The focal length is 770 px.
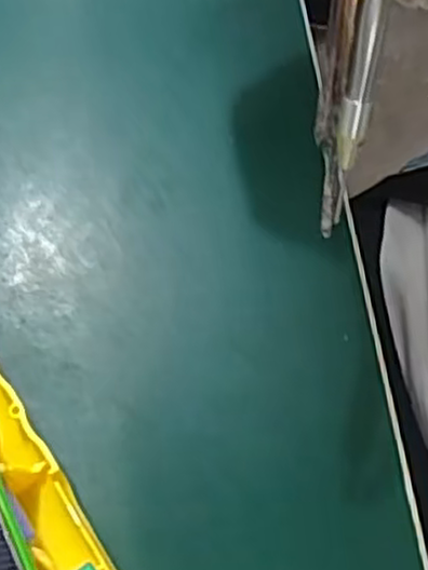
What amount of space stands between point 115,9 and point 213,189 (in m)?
0.080

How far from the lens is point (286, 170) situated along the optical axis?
0.811ft

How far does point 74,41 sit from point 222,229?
0.087m

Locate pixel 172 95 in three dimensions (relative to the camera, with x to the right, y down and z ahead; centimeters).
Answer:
(-1.4, -6.4, 25.4)

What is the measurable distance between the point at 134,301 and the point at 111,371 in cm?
2.2

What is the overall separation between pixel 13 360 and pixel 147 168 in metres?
0.074

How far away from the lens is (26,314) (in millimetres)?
223

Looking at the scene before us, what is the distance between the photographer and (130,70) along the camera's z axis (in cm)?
25.7

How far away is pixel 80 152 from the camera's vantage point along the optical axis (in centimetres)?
24.4

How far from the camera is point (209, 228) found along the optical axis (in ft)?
0.778

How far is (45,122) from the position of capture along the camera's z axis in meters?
0.246

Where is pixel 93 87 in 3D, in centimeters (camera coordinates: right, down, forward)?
(-4.1, -6.7, 25.3)

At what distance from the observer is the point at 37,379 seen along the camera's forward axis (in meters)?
0.217

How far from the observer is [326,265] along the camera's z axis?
0.761 feet

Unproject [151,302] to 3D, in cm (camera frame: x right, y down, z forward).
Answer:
(-1.9, 0.5, 22.8)

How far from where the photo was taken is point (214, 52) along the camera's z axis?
0.261 m
